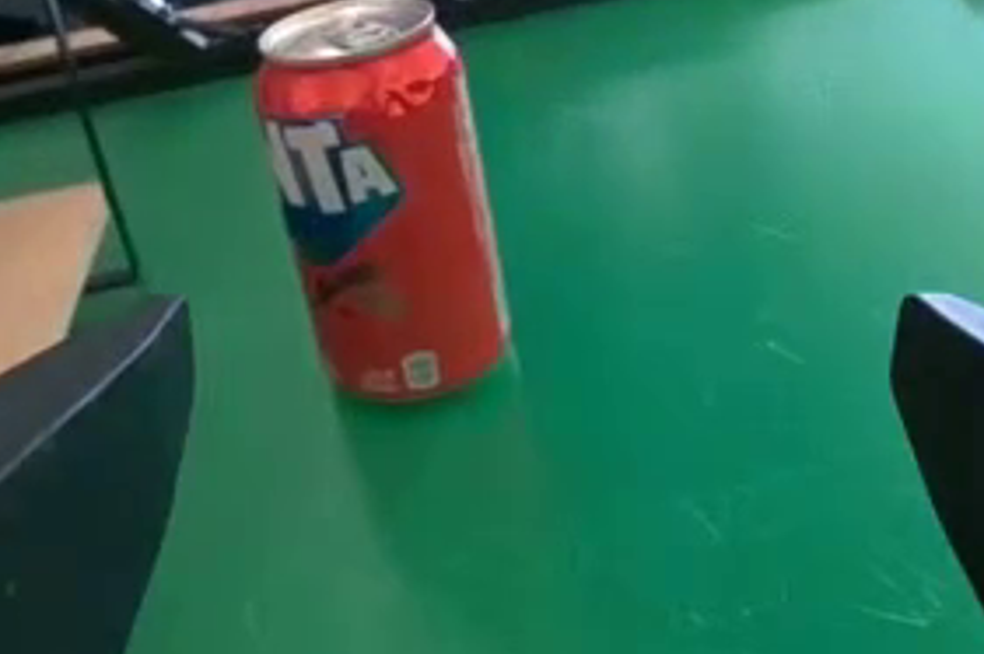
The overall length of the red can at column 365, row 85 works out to 12.8cm.
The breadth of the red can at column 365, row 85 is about 6.3cm.
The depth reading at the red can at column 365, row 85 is 32.9cm.
